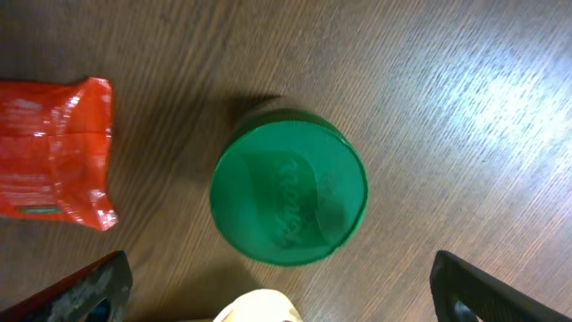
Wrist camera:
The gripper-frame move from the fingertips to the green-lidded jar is 0 centimetres right, 1 centimetre up and 3 centimetres forward.
